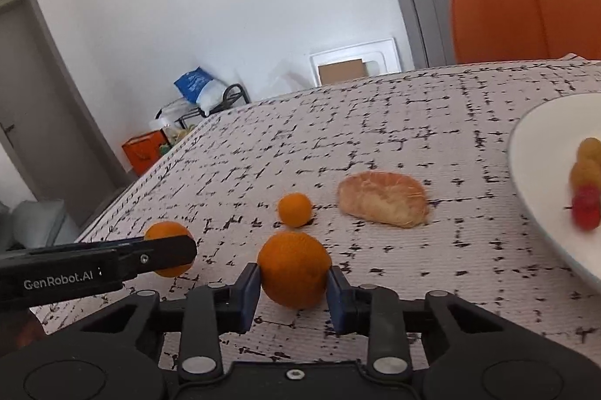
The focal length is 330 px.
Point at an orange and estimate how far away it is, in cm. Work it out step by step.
Position in the image: (294, 262)
Opposite edges: (283, 306), (301, 232)
Size in pixels = √((301 - 283)² + (306 - 232)²) = 76 px
Real size ≈ 3.3 cm
Depth = focal length · real size / size in pixels = 330 · 3.3 / 76 = 14.3 cm
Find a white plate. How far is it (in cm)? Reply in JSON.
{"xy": [544, 142], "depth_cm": 17.1}
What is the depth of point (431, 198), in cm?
21.0
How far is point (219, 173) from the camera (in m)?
0.349
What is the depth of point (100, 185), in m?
2.406
